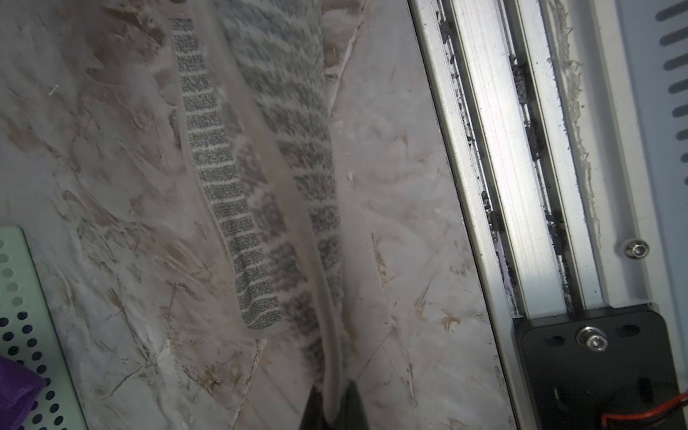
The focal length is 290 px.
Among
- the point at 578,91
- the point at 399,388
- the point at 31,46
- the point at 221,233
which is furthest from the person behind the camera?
the point at 31,46

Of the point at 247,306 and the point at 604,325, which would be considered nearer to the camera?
the point at 604,325

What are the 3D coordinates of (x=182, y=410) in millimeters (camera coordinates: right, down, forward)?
(-158, 179, 265)

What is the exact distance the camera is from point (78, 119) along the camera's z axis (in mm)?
252

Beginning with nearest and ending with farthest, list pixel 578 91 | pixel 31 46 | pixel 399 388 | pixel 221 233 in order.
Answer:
pixel 578 91 → pixel 399 388 → pixel 221 233 → pixel 31 46

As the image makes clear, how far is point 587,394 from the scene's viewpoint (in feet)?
0.533

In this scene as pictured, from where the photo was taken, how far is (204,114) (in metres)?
0.217

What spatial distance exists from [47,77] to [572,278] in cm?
43.7

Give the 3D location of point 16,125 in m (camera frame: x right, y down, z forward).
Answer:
(-0.319, -0.082, 0.273)

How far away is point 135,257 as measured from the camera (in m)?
0.255

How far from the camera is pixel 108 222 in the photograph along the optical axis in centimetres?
25.9

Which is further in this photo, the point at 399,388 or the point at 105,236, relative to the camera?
the point at 105,236

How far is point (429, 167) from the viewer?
18.3 cm

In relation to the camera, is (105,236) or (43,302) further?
(43,302)

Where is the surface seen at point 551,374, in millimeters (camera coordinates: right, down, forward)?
(124, 89, 169)

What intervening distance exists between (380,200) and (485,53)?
0.099 meters

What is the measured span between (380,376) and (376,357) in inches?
0.59

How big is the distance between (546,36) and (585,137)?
0.180 ft

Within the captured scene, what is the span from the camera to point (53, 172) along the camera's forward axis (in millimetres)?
268

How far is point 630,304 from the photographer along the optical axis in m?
0.163

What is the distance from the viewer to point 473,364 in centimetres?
19.1

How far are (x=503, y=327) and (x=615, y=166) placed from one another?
10.5 centimetres

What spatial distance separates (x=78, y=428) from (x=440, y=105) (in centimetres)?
48.3
